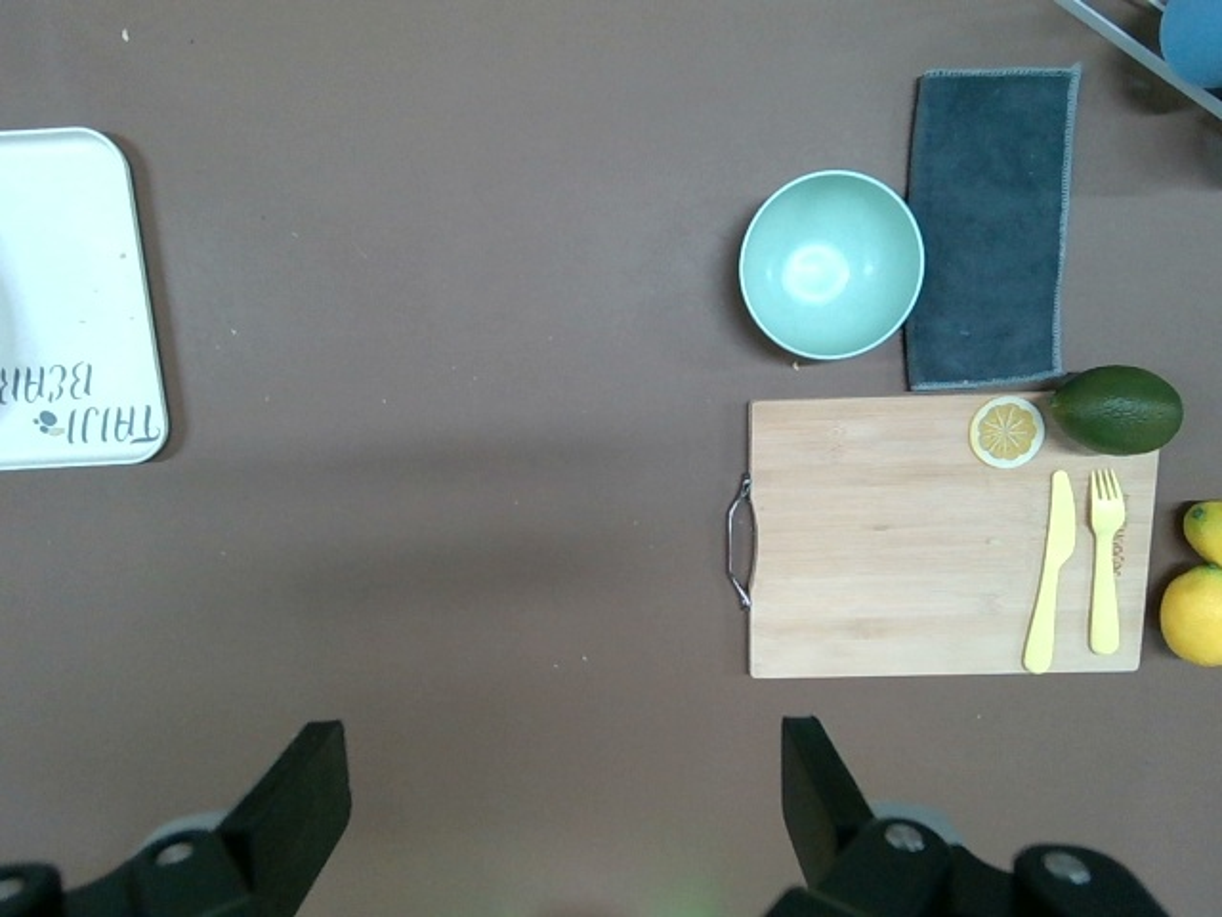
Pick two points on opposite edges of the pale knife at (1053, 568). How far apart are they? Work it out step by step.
Actual span ~ 16.8 cm
Edges: (1036, 673), (1068, 477)
Apparent span = sqrt((1068 - 1036)**2 + (673 - 477)**2) = 199 px
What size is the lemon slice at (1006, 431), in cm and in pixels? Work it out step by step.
Actual span ~ 5.7 cm
Edges: (970, 431), (1043, 431)
Apparent span = 1043 - 970 = 73 px
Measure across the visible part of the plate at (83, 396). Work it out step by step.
Actual span ~ 27.1 cm
Edges: (84, 128), (84, 465)
Apparent span = 465 - 128 = 337 px
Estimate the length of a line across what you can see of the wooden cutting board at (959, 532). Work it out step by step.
Actual span ~ 32.3 cm
Edges: (756, 537), (1149, 529)
Apparent span = sqrt((1149 - 756)**2 + (537 - 529)**2) = 393 px
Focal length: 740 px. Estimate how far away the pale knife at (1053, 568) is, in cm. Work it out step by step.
Depth = focal length * actual span / apparent span = 740 * 16.8 / 199 = 62.5 cm
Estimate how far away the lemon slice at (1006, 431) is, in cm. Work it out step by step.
Depth = focal length * actual span / apparent span = 740 * 5.7 / 73 = 57.8 cm
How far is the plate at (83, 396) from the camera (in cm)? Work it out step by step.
Depth = focal length * actual span / apparent span = 740 * 27.1 / 337 = 59.5 cm
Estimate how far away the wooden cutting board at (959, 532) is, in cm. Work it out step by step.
Depth = focal length * actual span / apparent span = 740 * 32.3 / 393 = 60.8 cm
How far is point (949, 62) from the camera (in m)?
0.56
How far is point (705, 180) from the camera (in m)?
0.58
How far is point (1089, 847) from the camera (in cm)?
65.5
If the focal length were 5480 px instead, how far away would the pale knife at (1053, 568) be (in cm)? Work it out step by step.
Depth = focal length * actual span / apparent span = 5480 * 16.8 / 199 = 462.6 cm
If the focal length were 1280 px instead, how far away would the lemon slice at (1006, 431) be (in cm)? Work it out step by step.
Depth = focal length * actual span / apparent span = 1280 * 5.7 / 73 = 99.9 cm
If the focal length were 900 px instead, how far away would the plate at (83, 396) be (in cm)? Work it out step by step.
Depth = focal length * actual span / apparent span = 900 * 27.1 / 337 = 72.4 cm
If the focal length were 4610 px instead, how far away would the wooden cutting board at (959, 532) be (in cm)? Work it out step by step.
Depth = focal length * actual span / apparent span = 4610 * 32.3 / 393 = 378.9 cm
